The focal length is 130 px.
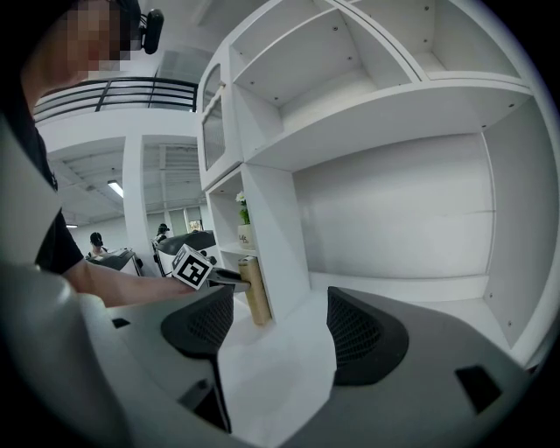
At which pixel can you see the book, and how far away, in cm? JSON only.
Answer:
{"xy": [256, 294], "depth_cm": 35.6}

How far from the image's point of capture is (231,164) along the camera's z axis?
0.342 metres

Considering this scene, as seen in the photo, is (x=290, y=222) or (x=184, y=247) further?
(x=290, y=222)

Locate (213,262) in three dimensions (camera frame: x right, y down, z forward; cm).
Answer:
(-51.6, 30.2, 93.7)

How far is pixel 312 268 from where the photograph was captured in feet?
1.889

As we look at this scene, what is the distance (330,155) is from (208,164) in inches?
17.41

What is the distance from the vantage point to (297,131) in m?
0.223

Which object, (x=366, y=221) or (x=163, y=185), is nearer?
(x=366, y=221)

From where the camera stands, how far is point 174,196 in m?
3.655

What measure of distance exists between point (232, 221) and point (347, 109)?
56.0 centimetres

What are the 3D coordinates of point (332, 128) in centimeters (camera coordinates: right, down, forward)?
(10.4, -18.7, 21.8)

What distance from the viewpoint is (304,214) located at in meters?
0.560

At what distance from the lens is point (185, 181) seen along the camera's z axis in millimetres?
3191

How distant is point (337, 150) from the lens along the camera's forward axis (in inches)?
13.09

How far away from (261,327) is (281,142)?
20.80 inches

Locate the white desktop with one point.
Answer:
(271, 372)

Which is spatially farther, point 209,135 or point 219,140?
point 209,135

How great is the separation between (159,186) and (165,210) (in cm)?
229.1

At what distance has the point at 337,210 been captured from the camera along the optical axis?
0.465 meters
